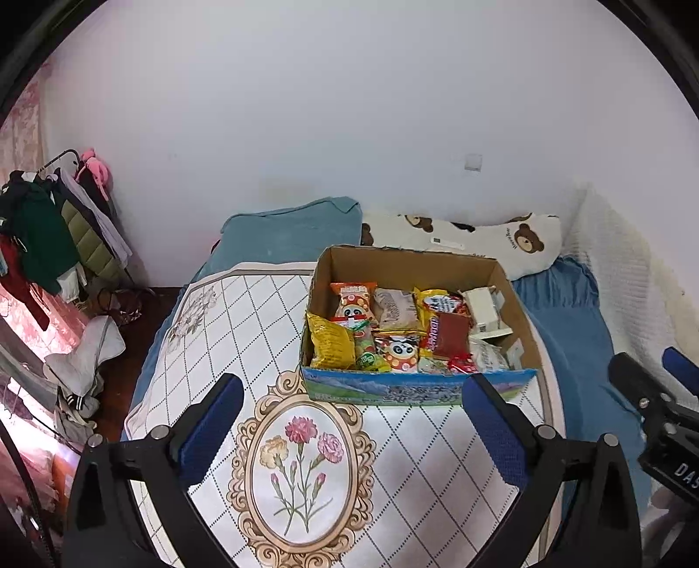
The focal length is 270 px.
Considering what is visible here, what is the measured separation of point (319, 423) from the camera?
372 mm

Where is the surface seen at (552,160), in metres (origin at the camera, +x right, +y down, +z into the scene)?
(0.989, -0.668, 0.923)

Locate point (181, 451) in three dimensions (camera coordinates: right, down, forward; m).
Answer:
(-0.050, 0.046, 0.057)

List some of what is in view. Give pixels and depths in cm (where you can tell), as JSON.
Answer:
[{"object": "clothes rack", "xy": [59, 156]}, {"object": "open cardboard box", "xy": [420, 389], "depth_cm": 33.2}, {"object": "blue pillow", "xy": [288, 232], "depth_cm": 121.9}, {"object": "red packet", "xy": [450, 337], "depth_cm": 41.6}, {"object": "quilted white mat", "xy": [245, 332], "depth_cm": 47.7}, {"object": "bear-print pillow", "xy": [472, 243], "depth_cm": 114.5}]

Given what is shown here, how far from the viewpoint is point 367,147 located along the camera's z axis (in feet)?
3.464

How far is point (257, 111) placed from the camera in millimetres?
940

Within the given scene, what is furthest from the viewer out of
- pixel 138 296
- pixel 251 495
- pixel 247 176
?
pixel 138 296

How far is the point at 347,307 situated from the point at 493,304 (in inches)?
10.30

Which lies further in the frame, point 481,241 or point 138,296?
point 138,296

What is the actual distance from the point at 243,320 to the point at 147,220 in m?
1.525

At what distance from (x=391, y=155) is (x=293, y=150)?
0.448m

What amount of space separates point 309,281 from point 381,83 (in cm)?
90.5

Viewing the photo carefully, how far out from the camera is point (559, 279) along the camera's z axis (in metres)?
1.021

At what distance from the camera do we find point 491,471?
30.1cm

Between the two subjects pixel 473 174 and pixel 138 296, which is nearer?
pixel 473 174

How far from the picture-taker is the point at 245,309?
0.518 m

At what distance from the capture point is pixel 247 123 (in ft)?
3.219

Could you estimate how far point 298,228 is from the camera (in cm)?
122.1
